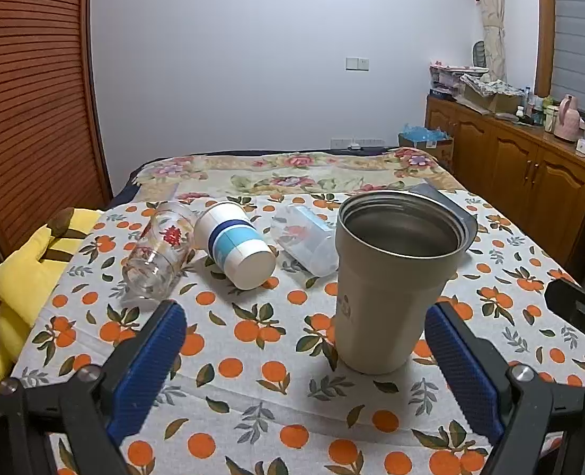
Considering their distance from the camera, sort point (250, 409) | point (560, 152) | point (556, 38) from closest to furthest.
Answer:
point (250, 409), point (560, 152), point (556, 38)

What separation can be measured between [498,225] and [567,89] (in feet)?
5.77

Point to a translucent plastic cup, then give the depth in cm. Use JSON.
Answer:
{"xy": [304, 242], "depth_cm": 34.8}

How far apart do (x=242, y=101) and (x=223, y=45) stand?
1.363 ft

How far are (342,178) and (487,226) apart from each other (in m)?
0.87

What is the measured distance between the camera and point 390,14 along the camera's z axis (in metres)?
1.81

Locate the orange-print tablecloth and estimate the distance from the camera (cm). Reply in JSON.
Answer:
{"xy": [256, 393], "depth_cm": 23.6}

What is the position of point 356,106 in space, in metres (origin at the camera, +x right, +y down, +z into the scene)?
(0.457, -0.934, 2.166)

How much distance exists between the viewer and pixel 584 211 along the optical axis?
97.1cm

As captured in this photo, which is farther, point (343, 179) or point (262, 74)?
point (262, 74)

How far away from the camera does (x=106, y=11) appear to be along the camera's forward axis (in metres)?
1.53

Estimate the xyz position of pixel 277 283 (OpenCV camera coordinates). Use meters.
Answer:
(-0.016, 0.050, 0.351)

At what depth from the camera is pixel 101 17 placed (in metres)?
1.54

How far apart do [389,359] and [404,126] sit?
7.816 feet

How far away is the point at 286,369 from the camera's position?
257 mm

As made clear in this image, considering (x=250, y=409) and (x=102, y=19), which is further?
(x=102, y=19)

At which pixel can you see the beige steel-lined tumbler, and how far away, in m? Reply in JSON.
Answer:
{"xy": [391, 282], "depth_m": 0.183}

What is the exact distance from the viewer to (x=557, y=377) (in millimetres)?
214

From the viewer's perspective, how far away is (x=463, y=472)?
0.537ft

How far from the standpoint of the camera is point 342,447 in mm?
195
